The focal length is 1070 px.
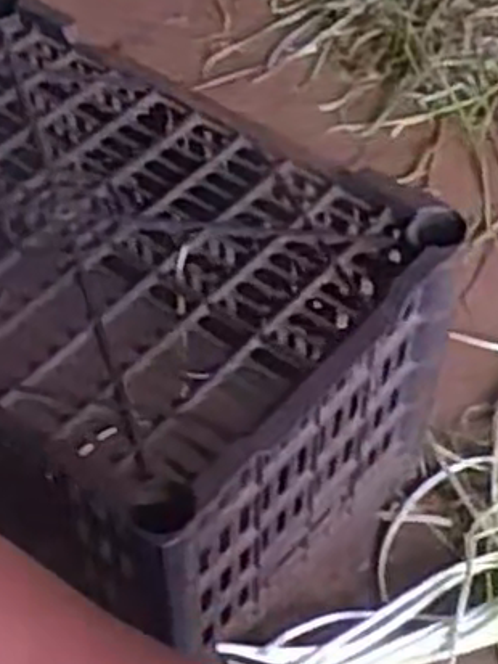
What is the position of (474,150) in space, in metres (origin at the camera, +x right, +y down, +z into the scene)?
(0.265, -0.213, 1.288)

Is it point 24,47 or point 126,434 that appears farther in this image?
point 24,47

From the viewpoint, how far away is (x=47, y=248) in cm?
75.2

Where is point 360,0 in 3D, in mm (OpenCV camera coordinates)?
(144, -429, 1428)

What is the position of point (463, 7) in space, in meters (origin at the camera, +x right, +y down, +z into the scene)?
(0.274, -0.414, 1.412)

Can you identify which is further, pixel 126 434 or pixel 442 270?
pixel 442 270

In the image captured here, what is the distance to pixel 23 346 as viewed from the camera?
0.690 metres

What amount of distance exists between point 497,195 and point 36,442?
0.747m

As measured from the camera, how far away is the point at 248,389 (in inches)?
27.00

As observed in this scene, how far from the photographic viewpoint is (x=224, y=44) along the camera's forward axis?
1.384 meters

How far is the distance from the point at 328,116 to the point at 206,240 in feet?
1.879

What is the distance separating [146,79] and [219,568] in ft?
1.315

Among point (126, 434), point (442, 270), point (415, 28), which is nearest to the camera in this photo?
point (126, 434)

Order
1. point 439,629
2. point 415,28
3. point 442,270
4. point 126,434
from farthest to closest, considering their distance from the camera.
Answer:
point 415,28 > point 439,629 > point 442,270 > point 126,434

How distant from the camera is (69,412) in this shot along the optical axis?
26.03 inches

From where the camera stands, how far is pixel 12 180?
0.793 m

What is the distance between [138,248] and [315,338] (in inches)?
5.74

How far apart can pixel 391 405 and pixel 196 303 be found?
204 millimetres

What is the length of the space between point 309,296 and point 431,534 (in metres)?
0.296

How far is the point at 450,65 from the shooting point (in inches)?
53.60

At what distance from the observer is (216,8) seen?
1.428 m

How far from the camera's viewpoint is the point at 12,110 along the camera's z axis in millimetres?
858
